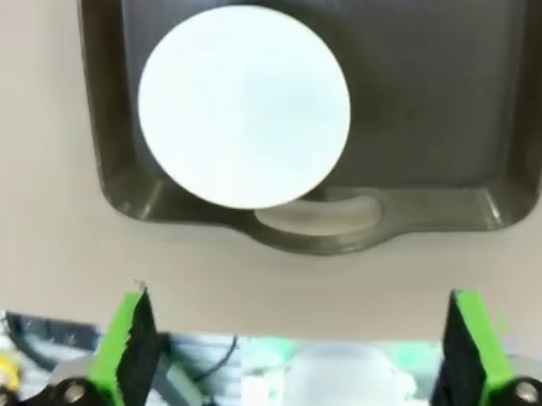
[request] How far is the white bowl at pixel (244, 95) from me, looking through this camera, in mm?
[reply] 274
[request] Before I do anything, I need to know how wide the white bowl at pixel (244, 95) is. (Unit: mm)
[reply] 113
